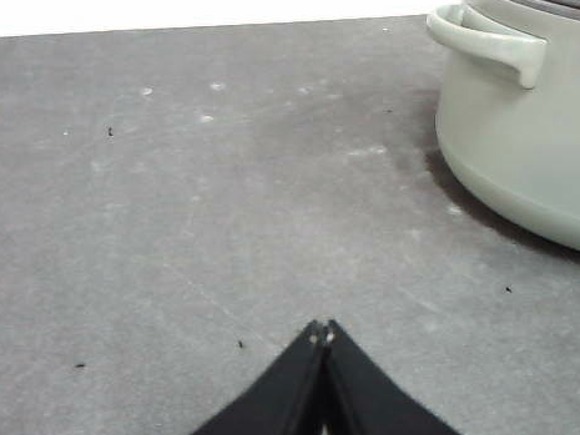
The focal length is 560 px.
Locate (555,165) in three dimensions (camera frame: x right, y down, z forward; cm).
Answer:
(13.7, -2.7, 28.7)

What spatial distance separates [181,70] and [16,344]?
0.371 m

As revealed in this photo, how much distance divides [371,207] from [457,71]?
100mm

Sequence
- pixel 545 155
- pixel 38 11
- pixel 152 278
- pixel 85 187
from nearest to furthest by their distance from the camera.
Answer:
pixel 545 155 < pixel 152 278 < pixel 85 187 < pixel 38 11

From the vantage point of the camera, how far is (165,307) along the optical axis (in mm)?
295

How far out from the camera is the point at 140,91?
534 millimetres

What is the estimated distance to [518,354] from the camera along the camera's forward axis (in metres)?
0.264

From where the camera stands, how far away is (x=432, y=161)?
0.422 m

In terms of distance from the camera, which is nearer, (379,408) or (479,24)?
(379,408)

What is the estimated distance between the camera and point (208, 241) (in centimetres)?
34.1

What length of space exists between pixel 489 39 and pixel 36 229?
277mm

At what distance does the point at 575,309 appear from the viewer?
28.8 centimetres

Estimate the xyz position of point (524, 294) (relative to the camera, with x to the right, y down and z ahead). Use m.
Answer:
(0.126, 0.042, 0.298)

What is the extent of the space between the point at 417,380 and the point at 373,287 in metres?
0.065

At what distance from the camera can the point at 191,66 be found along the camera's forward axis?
59.3cm

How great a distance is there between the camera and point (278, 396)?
93 mm

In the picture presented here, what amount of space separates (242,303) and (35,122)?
286 mm

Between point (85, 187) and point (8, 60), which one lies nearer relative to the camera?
point (85, 187)

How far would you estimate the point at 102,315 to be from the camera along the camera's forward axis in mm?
290

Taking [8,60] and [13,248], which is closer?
[13,248]

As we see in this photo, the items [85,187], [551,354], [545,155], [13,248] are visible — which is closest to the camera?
[551,354]

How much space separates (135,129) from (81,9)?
29.5 centimetres

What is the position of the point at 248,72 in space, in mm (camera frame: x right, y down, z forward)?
(-41, -147, 580)
